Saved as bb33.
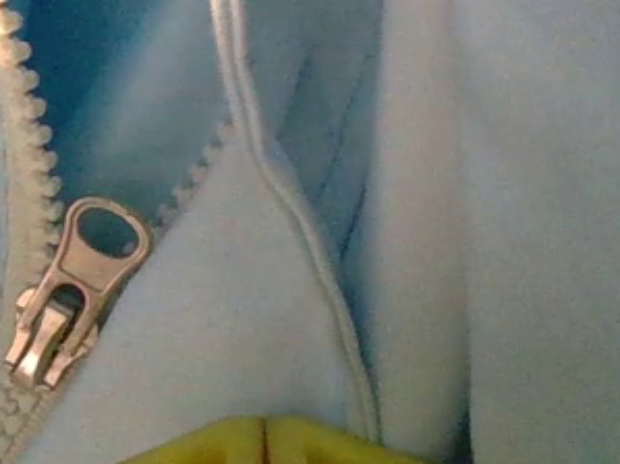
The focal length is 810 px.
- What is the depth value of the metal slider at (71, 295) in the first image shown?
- 4.0 in
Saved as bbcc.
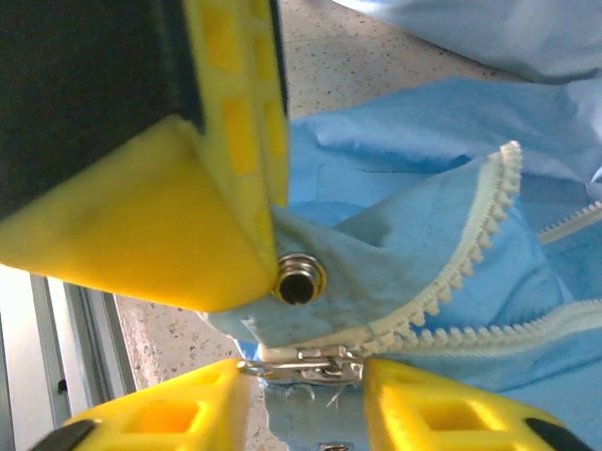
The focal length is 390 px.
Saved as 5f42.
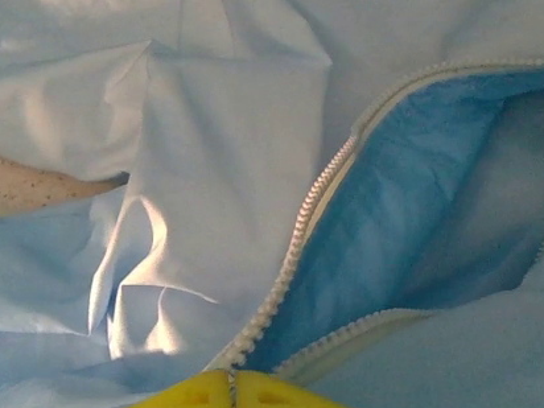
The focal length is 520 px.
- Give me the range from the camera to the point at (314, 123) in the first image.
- 3.8 in
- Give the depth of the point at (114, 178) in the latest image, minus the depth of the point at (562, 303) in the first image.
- 8.3 in
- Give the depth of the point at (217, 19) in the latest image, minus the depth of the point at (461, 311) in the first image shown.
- 6.8 in
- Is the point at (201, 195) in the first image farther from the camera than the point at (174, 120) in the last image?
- No
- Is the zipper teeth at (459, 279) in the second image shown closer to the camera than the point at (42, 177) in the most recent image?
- Yes
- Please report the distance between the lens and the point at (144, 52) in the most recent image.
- 10.3 in
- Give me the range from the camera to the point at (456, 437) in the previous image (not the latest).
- 2.3 in
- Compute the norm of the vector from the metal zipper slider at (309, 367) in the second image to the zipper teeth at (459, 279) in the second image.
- 1.4 in
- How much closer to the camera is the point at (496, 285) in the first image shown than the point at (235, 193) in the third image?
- 4.7 in
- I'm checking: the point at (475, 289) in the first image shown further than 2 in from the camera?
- Yes
